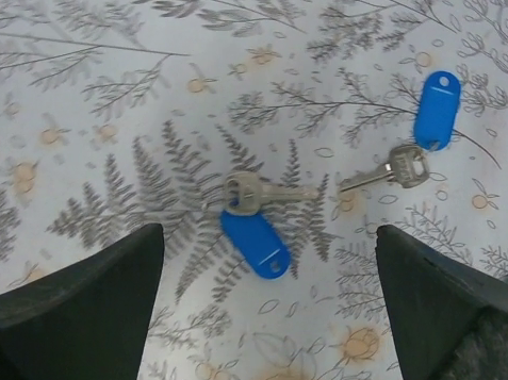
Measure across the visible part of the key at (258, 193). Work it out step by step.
Physical span ≈ 5.2 cm
Edge pixels: (225, 193), (316, 193)
Span in pixels = 316 − 225 = 91 px
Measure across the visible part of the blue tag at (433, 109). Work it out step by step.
Physical span ≈ 2.2 cm
Edge pixels: (418, 106), (455, 115)
Span in pixels = √((455 − 418)² + (115 − 106)²) = 38 px
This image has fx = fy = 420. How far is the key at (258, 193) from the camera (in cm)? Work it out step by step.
Distance from the camera = focal length × physical span / span in pixels = 420 × 5.2 / 91 = 24.0 cm
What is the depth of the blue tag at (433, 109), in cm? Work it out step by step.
Distance from the camera = focal length × physical span / span in pixels = 420 × 2.2 / 38 = 24.3 cm
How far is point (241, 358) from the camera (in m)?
0.228
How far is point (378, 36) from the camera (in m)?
0.247
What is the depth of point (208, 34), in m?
0.243
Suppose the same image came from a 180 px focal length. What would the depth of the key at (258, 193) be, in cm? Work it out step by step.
Distance from the camera = focal length × physical span / span in pixels = 180 × 5.2 / 91 = 10.3 cm
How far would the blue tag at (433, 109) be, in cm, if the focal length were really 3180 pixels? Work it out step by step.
Distance from the camera = focal length × physical span / span in pixels = 3180 × 2.2 / 38 = 184.1 cm
